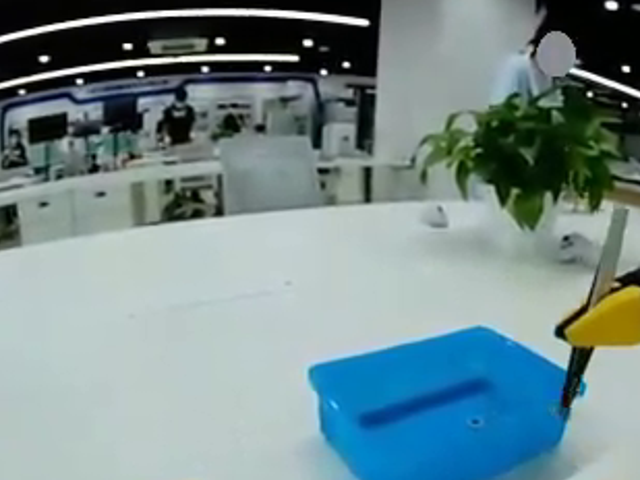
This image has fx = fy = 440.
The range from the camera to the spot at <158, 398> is 35.0 cm.
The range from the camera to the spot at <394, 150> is 336.9 cm.
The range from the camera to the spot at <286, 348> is 43.8 cm.
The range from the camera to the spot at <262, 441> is 29.6 cm.
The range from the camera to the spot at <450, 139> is 78.0 cm.
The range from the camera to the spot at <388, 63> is 343.7 cm.
